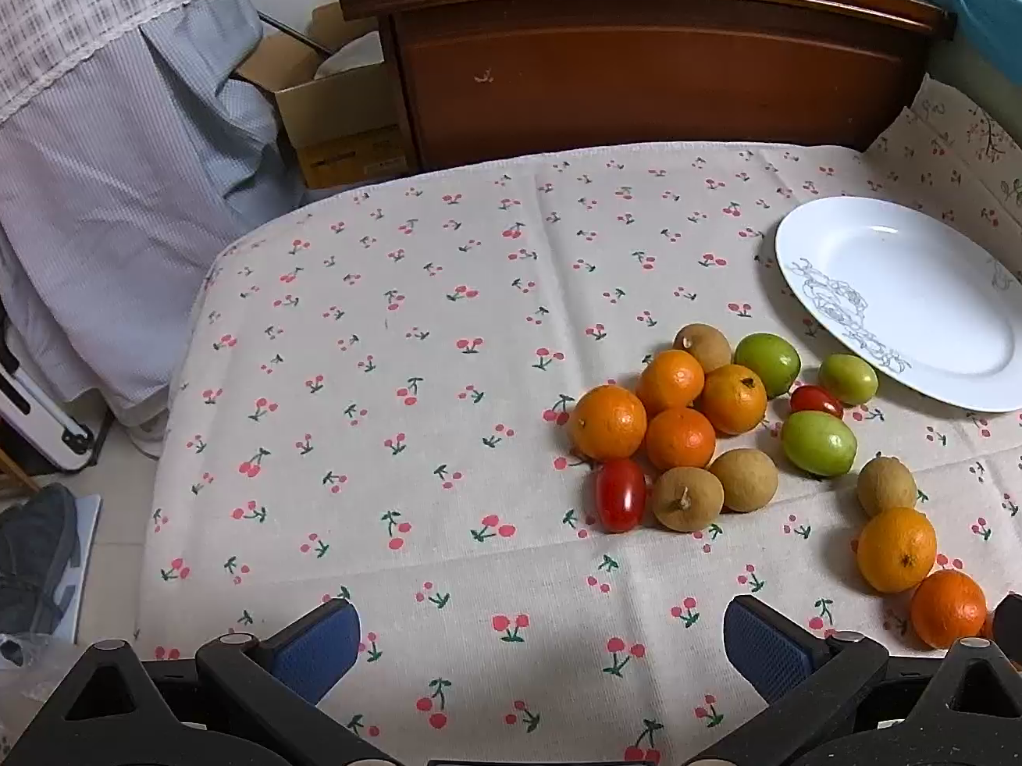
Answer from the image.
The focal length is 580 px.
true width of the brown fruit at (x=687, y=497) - 2.8 centimeters.
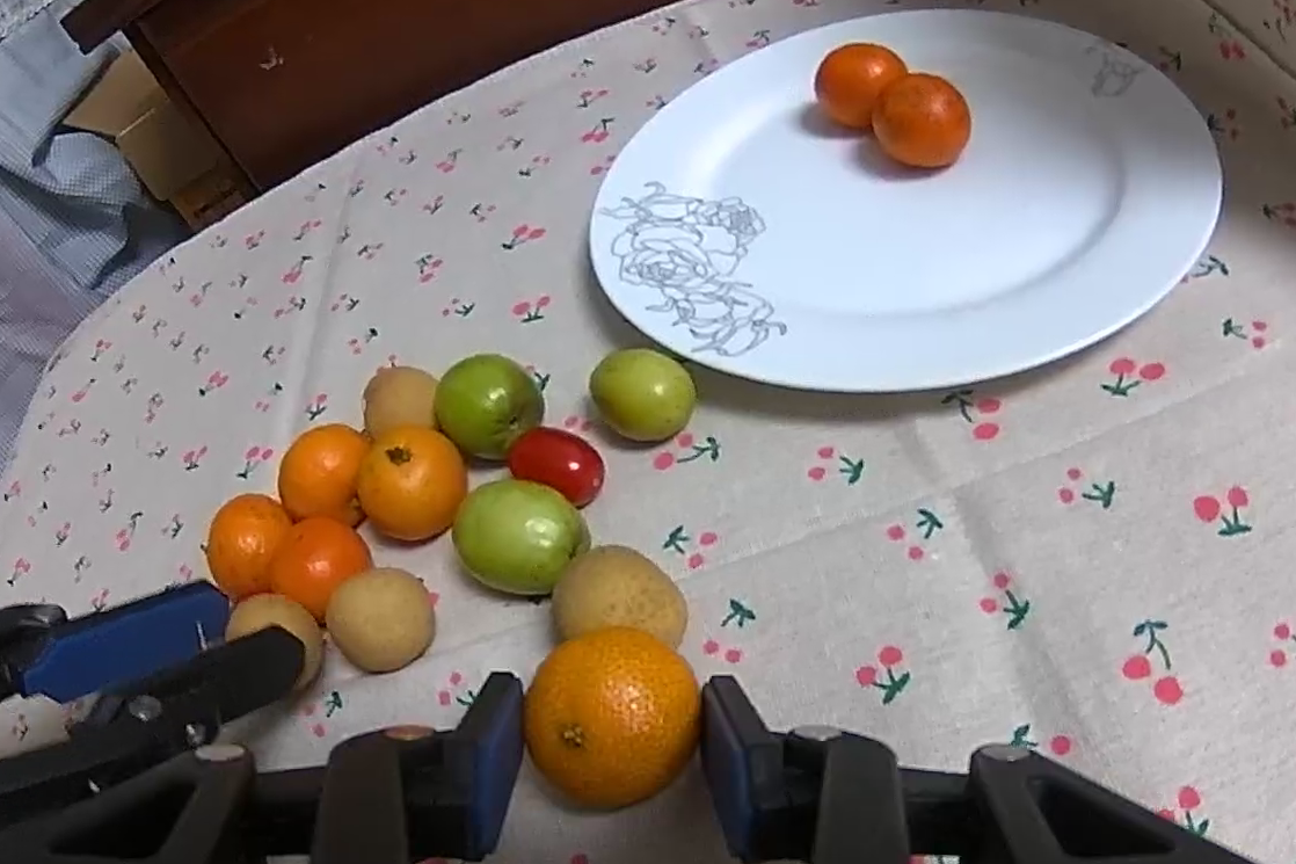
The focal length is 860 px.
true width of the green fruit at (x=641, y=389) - 2.9 centimeters.
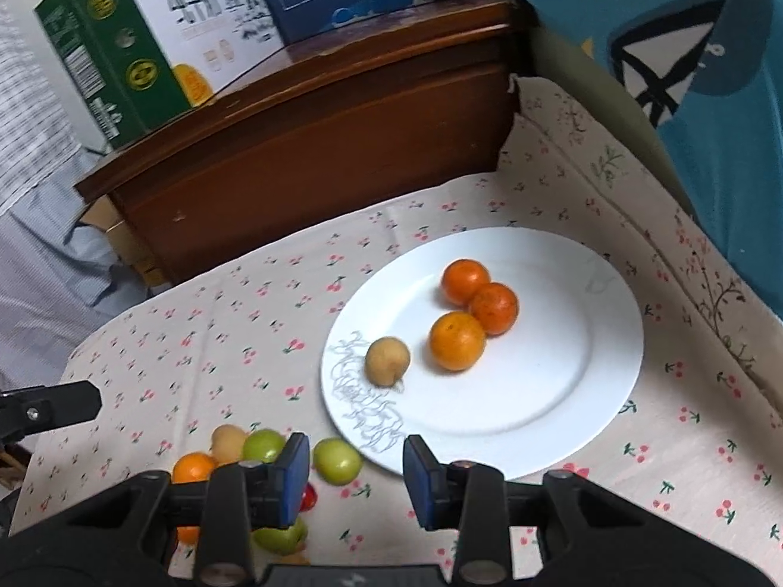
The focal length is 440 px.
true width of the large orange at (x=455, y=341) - 3.3 centimeters.
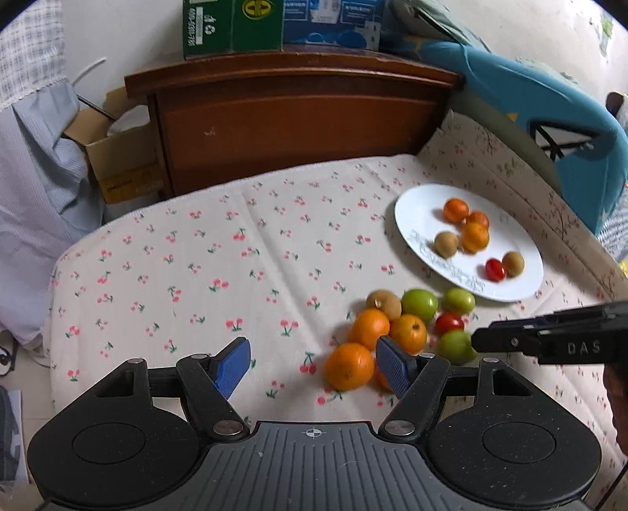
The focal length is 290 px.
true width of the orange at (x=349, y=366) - 3.5 centimeters.
